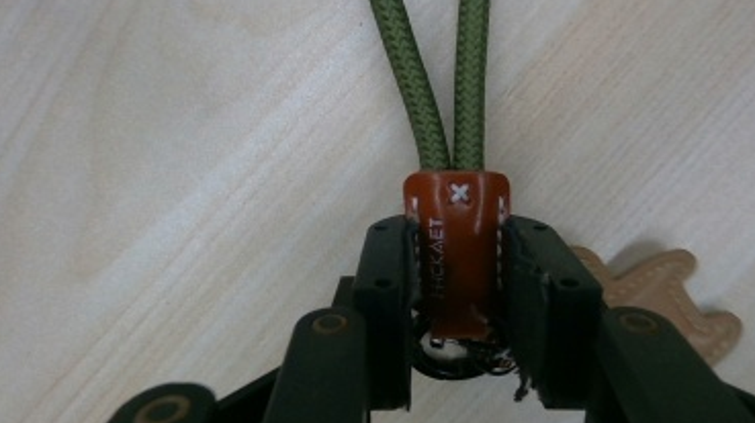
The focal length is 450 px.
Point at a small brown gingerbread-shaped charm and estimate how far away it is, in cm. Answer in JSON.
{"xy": [649, 287], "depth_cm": 11.1}
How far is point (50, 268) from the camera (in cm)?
11.6
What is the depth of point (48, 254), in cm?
11.5
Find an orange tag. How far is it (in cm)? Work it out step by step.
Position in the image: (455, 201)
Edges: (456, 172), (456, 338)
Size in the image = 338 - 172 = 166 px
Physical size ~ 3.4 cm
Distance = focal length * physical size / size in the image = 450 * 3.4 / 166 = 9.2 cm
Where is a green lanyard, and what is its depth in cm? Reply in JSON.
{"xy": [465, 127], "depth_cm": 8.8}
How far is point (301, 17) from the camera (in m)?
0.106
